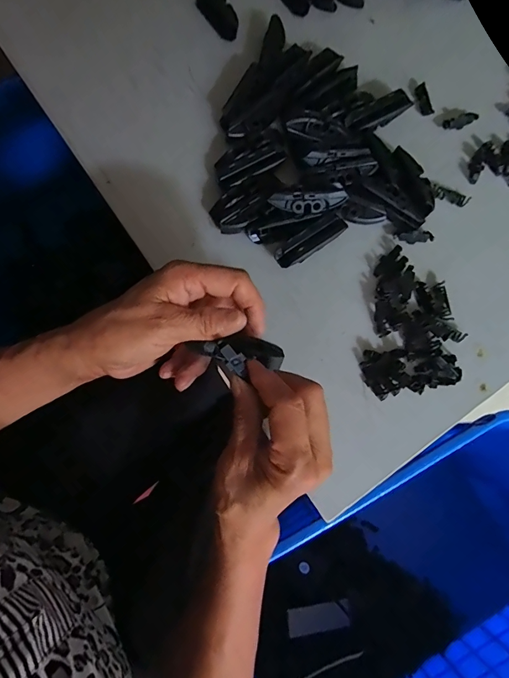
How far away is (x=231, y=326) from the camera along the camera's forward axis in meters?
0.26

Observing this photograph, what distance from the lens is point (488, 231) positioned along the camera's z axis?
14.36 inches

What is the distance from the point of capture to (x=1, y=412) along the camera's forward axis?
0.30 metres

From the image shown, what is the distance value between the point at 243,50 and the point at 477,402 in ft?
1.38

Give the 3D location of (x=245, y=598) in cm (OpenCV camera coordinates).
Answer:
(-0.7, 18.6, 28.1)

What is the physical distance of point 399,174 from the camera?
362 millimetres

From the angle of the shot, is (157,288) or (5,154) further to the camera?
(5,154)

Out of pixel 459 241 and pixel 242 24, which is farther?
pixel 242 24

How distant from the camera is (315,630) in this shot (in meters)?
0.73

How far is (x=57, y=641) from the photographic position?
0.24m

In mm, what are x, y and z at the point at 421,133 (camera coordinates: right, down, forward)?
(164, -202, 384)

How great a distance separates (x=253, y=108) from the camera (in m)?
0.38

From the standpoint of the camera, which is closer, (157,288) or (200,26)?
(157,288)

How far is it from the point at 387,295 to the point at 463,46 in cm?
30.2

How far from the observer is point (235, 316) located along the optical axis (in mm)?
258

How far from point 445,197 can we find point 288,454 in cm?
29.6

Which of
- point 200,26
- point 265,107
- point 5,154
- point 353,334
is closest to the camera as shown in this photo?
point 353,334

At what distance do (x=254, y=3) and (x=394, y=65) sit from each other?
0.531ft

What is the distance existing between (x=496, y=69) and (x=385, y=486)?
0.52m

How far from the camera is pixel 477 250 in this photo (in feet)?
1.18

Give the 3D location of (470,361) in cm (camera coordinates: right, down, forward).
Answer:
(18.6, 1.9, 33.7)

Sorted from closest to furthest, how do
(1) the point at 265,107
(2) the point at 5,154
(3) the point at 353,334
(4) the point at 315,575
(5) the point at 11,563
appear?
1. (5) the point at 11,563
2. (3) the point at 353,334
3. (1) the point at 265,107
4. (4) the point at 315,575
5. (2) the point at 5,154

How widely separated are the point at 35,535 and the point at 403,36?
641 mm
